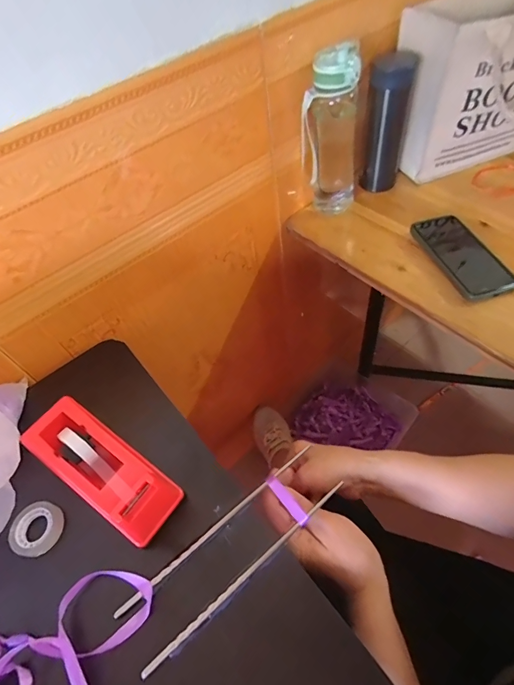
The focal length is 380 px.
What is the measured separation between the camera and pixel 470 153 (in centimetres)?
67.4

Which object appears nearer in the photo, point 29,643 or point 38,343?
point 29,643

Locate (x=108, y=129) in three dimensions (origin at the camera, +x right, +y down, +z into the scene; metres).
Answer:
(-0.157, -0.224, 0.395)

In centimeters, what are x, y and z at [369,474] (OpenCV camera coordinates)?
(11.9, 14.0, 39.9)

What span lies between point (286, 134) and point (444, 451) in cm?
109.6

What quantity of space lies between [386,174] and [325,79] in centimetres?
22.6

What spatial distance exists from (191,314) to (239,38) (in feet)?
1.272

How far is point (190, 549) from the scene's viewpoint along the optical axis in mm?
338

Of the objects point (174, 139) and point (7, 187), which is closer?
point (7, 187)

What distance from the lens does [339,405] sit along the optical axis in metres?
1.103

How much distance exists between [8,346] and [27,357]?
0.029m

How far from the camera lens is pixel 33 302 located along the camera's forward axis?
1.476 ft

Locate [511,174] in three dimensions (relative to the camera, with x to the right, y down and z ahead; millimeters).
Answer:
(444, -294, 655)

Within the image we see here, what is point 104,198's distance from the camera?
1.414ft

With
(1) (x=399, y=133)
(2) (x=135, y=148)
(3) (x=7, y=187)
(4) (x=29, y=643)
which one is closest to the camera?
(4) (x=29, y=643)

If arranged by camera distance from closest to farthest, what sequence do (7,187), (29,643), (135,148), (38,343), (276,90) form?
1. (29,643)
2. (7,187)
3. (135,148)
4. (38,343)
5. (276,90)

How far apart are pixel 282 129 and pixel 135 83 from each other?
0.873ft

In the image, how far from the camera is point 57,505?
38.7 centimetres

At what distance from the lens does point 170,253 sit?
54.2cm

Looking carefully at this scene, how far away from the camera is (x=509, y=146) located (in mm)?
683

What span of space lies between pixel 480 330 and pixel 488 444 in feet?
3.004

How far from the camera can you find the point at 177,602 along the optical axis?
0.326 metres

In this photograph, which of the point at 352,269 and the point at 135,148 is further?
the point at 352,269
